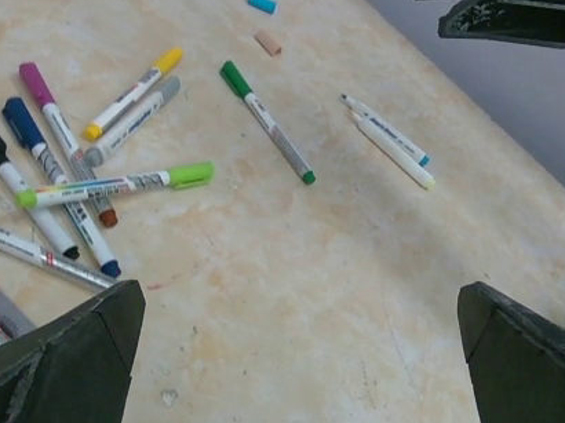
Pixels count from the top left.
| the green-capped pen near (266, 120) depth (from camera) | 46.5 cm. |
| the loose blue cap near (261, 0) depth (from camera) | 60.3 cm. |
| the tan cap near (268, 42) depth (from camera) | 56.1 cm. |
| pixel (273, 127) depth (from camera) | 46.2 cm. |
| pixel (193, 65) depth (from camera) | 48.2 cm. |
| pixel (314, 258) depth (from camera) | 39.6 cm. |
